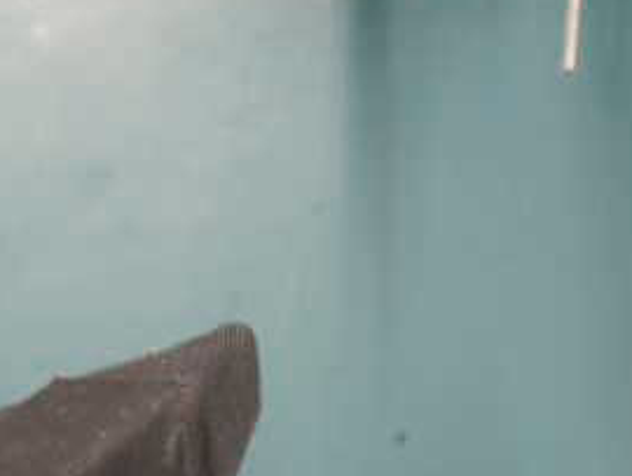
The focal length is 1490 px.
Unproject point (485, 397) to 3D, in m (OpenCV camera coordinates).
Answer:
(0.030, 0.028, 0.260)

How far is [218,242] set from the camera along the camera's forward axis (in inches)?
11.15

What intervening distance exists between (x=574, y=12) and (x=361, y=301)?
0.272 ft

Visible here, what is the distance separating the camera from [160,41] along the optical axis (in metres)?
0.32

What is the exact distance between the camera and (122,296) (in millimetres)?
276

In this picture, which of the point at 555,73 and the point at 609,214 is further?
the point at 555,73

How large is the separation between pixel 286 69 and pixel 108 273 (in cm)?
6.0

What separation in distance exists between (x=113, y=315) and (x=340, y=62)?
0.245 ft

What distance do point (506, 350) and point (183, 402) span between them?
131 millimetres

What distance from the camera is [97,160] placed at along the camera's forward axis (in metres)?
0.30

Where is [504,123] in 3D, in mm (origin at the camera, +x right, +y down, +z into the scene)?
(38, -23, 299)

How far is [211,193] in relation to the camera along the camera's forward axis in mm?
290

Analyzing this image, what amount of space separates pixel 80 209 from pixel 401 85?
69mm

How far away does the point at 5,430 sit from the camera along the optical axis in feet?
0.43

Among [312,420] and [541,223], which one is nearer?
[312,420]

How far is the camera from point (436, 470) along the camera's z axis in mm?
252

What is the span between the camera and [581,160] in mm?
292

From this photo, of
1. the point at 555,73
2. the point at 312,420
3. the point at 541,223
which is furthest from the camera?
the point at 555,73

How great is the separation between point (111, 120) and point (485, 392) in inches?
3.79

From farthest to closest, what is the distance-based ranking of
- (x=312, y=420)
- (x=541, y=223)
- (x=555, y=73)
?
(x=555, y=73) > (x=541, y=223) > (x=312, y=420)

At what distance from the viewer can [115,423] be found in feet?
0.44

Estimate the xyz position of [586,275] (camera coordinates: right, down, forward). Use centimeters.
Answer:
(5.0, 0.7, 27.5)
